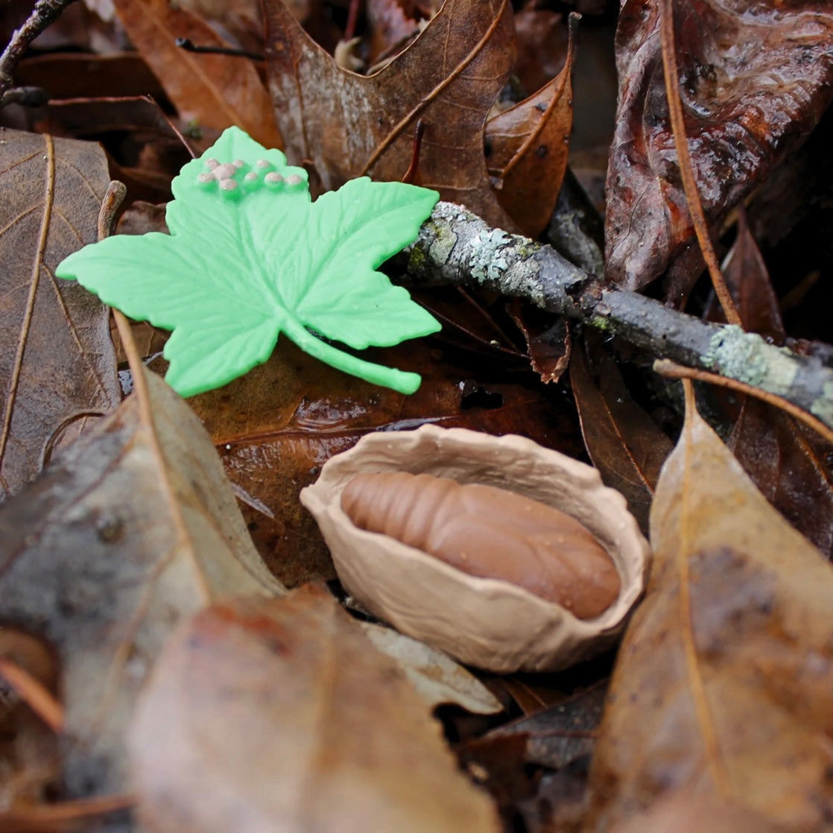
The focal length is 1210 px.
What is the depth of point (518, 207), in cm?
21.8
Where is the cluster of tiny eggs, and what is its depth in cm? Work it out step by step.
Position in the image: (248, 176)
Edges: (198, 174), (301, 177)
Size in pixels = √((301 - 198)² + (177 - 174)²) = 103 px
Physical size ≈ 1.6 cm
Distance from the camera = focal length × physical size / size in pixels = 1210 × 1.6 / 103 = 18.8 cm
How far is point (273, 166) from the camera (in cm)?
19.7
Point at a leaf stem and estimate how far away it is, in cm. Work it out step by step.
Position in the image: (351, 361)
Edges: (281, 328), (416, 390)
Size in pixels = √((416 - 281)² + (390 - 328)²) = 149 px
Physical size ≈ 2.2 cm
Distance from the camera = focal length × physical size / size in pixels = 1210 × 2.2 / 149 = 17.9 cm
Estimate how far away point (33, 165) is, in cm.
20.6
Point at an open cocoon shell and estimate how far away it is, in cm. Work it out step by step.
Position in the image: (458, 593)
Edges: (301, 493), (633, 603)
Size in pixels = √((633 - 301)² + (603 - 493)²) = 350 px
Physical size ≈ 4.8 cm
Distance from the camera = focal length × physical size / size in pixels = 1210 × 4.8 / 350 = 16.6 cm
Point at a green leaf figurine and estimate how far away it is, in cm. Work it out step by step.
Position in the image: (263, 267)
Edges: (60, 267), (436, 320)
Size in pixels = √((436 - 60)² + (320 - 267)²) = 380 px
Physical size ≈ 5.8 cm
Distance from the camera = focal length × physical size / size in pixels = 1210 × 5.8 / 380 = 18.5 cm
